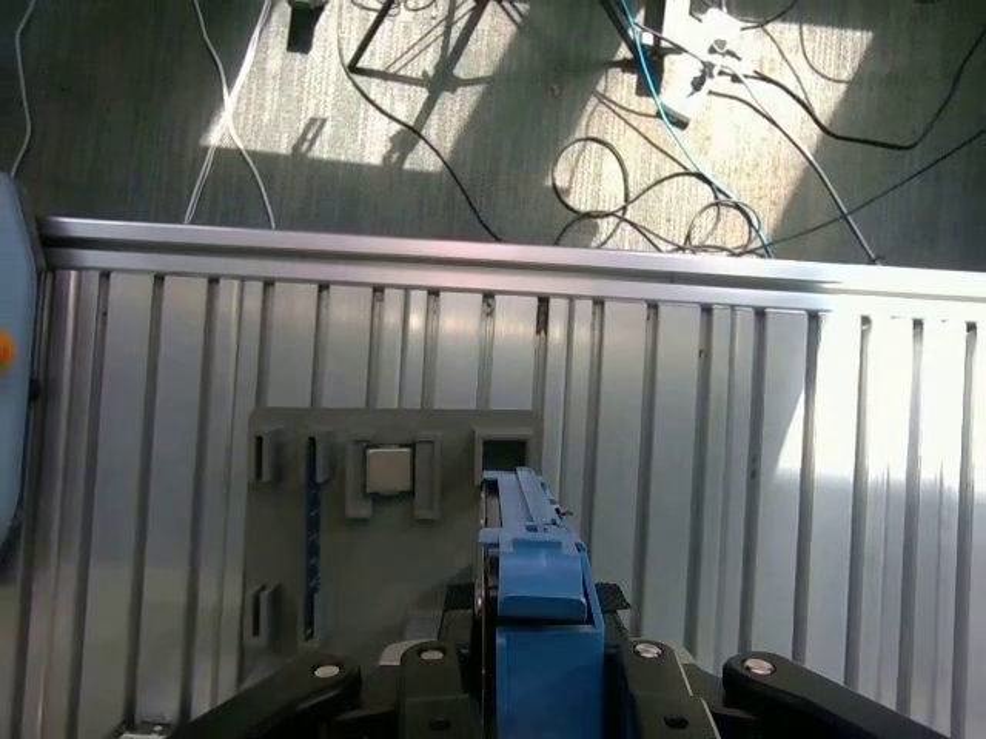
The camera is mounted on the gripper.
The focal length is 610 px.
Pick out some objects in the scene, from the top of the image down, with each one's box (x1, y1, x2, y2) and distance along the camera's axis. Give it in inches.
white cable: [185, 0, 276, 229]; 51.2 in
silver metal block: [365, 446, 413, 494]; 16.6 in

